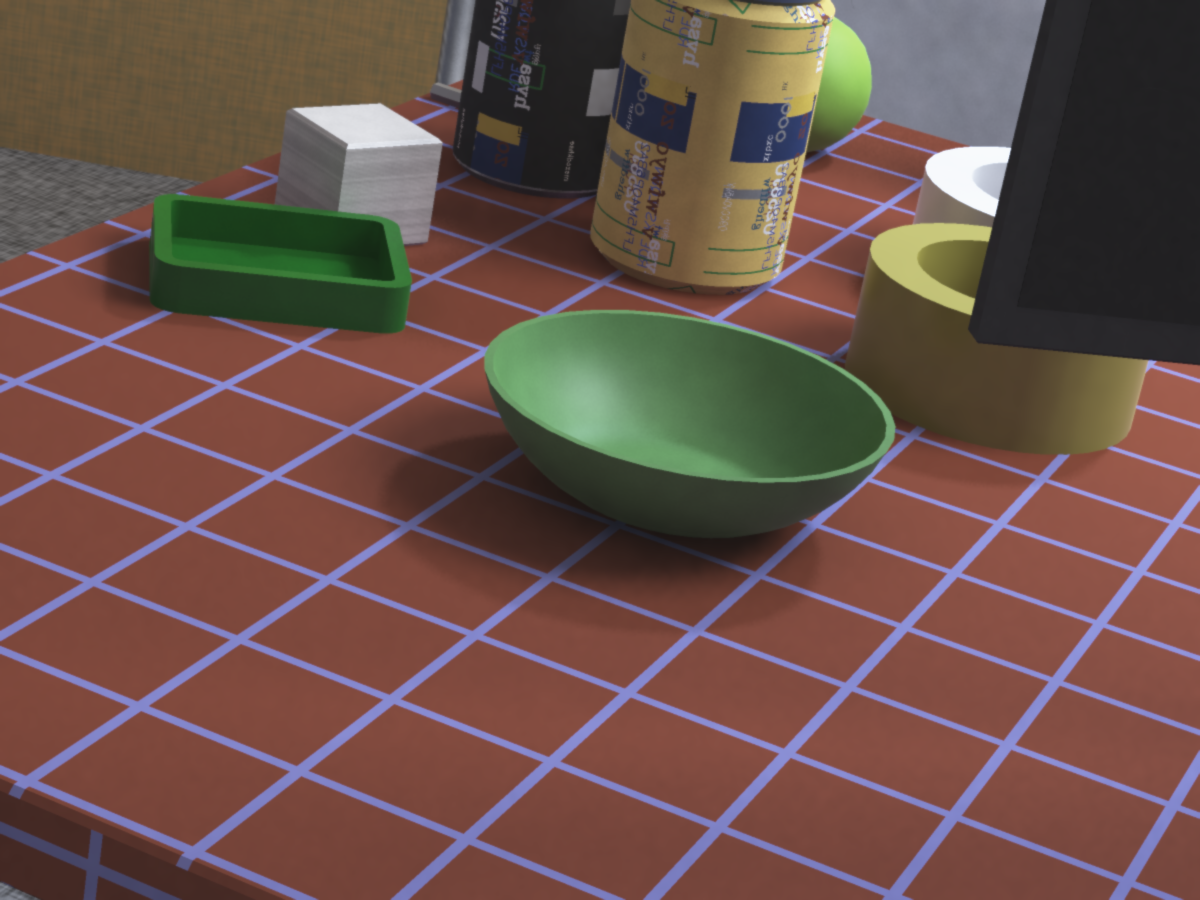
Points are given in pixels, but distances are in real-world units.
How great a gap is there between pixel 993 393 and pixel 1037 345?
0.875 feet

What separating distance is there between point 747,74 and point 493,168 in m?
0.156

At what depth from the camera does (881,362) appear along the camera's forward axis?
40.75 inches

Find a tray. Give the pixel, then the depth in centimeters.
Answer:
(278,264), 106.0 centimeters

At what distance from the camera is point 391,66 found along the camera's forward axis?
374.6 cm

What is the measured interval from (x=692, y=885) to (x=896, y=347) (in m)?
0.358

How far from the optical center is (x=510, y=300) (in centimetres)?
107.5

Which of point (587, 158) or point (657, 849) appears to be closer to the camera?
point (657, 849)

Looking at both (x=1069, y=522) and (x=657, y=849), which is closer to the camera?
(x=657, y=849)

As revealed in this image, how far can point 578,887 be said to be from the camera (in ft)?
2.308

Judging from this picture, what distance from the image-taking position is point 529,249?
3.714 ft

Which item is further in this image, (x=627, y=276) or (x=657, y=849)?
(x=627, y=276)

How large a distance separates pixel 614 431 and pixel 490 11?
0.283m

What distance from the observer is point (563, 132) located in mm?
1180

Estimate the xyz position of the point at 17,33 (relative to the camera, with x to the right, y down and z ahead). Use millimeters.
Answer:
(-787, -563, 3752)

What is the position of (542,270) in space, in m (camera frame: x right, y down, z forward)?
(-0.023, -0.072, 1.112)

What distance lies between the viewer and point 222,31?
3738mm

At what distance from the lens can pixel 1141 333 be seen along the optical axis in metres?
0.750
